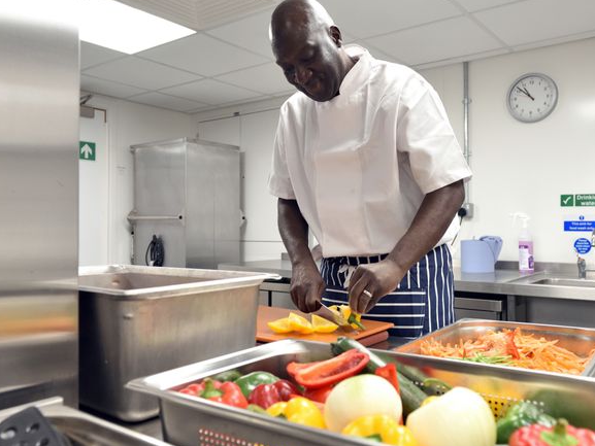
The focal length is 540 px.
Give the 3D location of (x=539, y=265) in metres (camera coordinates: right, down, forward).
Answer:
(1.71, 0.30, 3.74)

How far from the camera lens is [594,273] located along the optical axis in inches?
137

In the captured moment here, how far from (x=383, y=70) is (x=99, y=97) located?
443cm

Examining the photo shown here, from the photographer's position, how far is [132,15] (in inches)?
130

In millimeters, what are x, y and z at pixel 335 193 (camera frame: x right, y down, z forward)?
(111, -87, 1559)

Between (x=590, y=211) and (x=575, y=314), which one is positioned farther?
(x=590, y=211)

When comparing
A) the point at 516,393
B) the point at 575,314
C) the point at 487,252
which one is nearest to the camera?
the point at 516,393

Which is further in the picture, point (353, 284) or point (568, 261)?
point (568, 261)

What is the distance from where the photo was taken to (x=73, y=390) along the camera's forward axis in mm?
838

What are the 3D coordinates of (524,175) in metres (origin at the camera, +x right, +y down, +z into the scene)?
(1.65, -0.35, 3.86)

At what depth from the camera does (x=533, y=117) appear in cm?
380

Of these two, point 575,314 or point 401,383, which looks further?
point 575,314

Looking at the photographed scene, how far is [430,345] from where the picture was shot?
1.20 meters

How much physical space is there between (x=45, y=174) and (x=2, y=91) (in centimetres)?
13

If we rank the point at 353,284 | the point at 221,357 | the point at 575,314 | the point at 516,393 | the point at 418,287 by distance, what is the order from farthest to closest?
1. the point at 575,314
2. the point at 418,287
3. the point at 353,284
4. the point at 221,357
5. the point at 516,393

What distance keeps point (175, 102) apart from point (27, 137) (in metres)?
4.96

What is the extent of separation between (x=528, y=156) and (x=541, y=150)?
10 cm

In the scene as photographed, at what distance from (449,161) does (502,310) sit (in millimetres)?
1877

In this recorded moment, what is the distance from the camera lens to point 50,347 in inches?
31.8

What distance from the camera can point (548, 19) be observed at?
10.6 feet

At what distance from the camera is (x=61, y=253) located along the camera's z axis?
0.82 m

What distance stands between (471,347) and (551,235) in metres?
2.86

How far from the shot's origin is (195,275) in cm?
119
